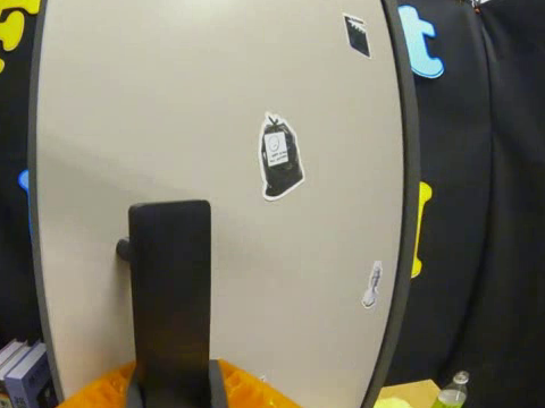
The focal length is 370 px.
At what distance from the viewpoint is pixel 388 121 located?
34.9 cm

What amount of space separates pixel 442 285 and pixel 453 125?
0.55 metres

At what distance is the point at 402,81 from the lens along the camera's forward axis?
0.38m

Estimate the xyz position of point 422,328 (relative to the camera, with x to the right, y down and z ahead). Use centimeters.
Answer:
(50.9, 44.3, 107.9)

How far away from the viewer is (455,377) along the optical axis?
1.942 feet

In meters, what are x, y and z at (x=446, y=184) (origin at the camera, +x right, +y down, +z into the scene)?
(0.534, -0.069, 1.042)

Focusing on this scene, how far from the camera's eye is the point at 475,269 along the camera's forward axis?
1.09 metres

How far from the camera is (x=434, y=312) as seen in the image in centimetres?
108.0

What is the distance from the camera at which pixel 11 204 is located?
758 millimetres

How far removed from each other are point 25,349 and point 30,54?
81.3cm

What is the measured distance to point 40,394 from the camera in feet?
1.56

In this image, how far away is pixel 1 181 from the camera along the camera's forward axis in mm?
746

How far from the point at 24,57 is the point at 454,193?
50.60 inches

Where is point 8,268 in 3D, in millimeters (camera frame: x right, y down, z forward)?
(-660, 190, 760)

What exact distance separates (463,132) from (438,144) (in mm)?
119

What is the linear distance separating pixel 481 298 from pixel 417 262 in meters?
0.32

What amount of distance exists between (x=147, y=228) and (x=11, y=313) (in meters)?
0.97

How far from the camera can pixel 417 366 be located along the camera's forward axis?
1.10 m
